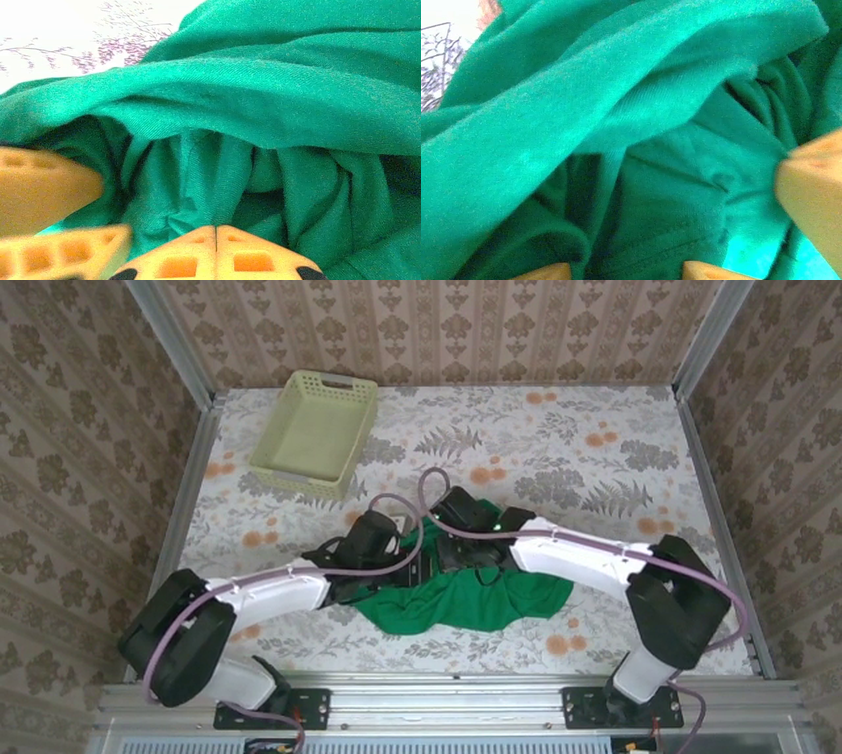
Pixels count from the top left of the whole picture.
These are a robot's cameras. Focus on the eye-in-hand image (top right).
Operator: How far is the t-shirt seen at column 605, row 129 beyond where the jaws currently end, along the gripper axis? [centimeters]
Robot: 0.6 centimeters
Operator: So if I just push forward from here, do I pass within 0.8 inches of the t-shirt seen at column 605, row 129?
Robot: No
